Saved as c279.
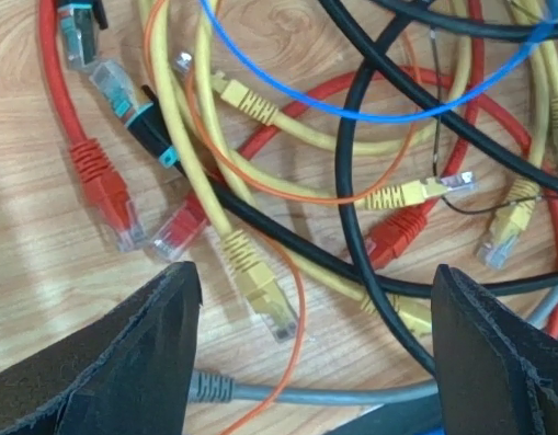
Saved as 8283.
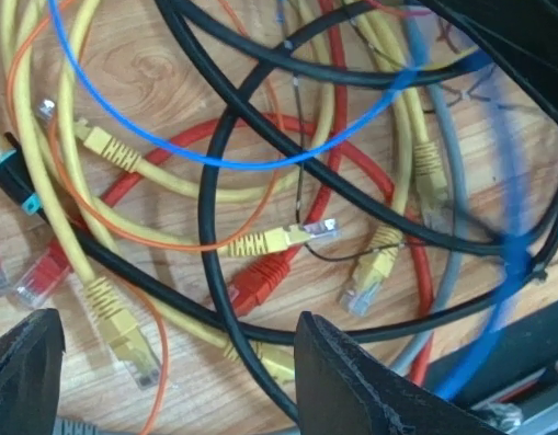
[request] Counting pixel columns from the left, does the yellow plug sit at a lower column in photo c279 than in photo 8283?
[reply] No
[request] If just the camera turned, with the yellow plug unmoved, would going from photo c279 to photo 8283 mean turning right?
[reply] Yes
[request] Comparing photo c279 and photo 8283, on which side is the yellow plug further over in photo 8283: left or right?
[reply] Left
